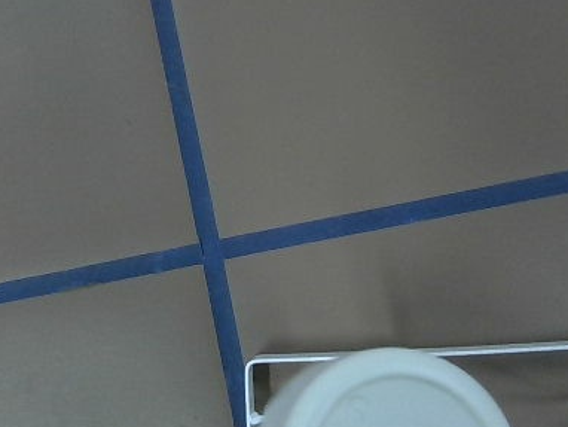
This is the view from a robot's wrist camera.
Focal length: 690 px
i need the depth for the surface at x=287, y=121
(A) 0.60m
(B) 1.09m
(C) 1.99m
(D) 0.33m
D
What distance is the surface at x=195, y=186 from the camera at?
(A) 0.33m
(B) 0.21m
A
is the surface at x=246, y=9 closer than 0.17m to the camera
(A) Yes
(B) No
B
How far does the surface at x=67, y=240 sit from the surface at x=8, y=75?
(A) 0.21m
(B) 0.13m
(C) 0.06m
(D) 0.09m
D
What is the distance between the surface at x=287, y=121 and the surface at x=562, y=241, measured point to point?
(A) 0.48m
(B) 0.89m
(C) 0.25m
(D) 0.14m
D
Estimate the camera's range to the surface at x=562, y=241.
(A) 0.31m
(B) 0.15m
A
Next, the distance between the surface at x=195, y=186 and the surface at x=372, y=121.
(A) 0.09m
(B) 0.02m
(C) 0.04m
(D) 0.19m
A
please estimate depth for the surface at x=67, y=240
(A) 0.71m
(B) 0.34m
B
